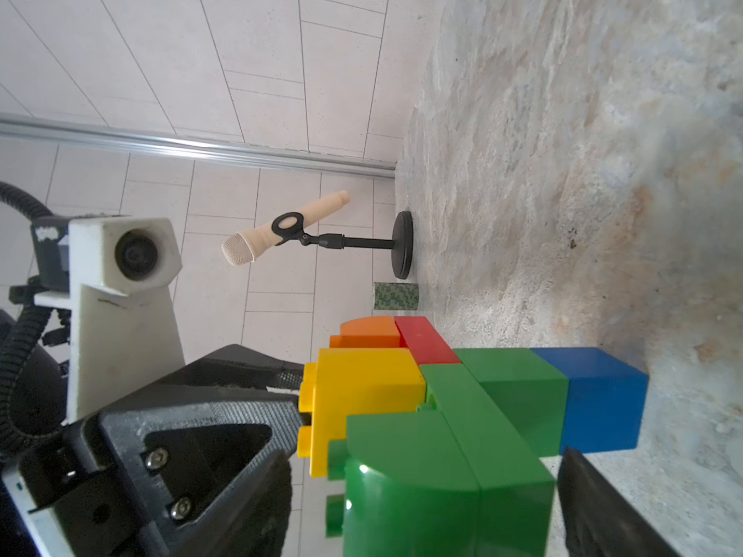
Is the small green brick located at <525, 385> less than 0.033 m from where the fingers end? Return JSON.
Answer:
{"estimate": false}
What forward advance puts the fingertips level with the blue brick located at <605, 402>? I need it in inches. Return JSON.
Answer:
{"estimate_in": 1.8}
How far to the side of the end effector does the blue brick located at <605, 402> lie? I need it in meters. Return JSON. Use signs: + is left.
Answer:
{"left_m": -0.078}
